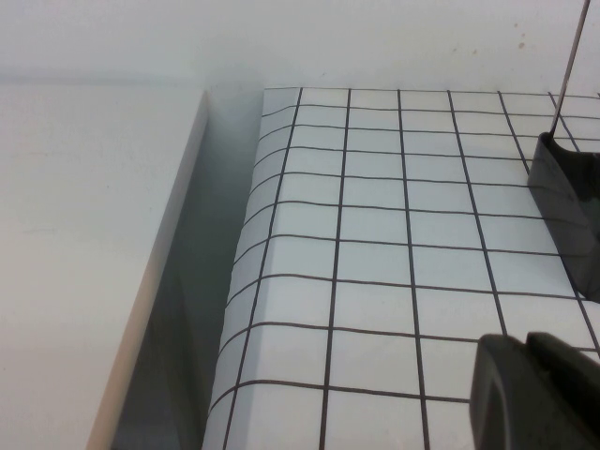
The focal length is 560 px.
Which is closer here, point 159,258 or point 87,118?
point 159,258

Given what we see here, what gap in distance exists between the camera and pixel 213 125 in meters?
0.598

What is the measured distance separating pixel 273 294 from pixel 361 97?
0.275 m

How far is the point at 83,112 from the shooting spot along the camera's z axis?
52.8 centimetres

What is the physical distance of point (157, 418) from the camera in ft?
2.179

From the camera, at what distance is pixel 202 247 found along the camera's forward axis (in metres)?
0.693

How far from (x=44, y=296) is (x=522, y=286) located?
28.9 cm

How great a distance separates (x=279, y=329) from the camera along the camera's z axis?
32.1cm

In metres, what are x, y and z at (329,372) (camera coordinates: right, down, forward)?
(0.018, 0.074, 0.298)

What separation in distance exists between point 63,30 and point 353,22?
10.91 inches

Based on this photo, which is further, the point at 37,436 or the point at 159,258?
the point at 159,258

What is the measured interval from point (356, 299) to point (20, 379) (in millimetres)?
188

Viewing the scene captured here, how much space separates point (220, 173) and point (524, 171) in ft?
1.061

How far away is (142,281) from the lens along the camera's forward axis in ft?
1.167

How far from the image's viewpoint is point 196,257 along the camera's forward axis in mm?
703

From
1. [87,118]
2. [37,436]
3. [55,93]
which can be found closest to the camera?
[37,436]

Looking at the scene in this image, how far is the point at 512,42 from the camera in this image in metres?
0.527

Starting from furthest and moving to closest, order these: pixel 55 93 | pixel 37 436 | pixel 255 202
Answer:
pixel 55 93
pixel 255 202
pixel 37 436

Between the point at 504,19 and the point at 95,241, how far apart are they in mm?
402

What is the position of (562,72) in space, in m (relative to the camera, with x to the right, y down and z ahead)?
(0.252, -0.152, 0.541)

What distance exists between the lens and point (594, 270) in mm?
326

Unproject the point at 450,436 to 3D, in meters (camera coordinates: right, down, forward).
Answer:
(0.073, 0.097, 0.270)
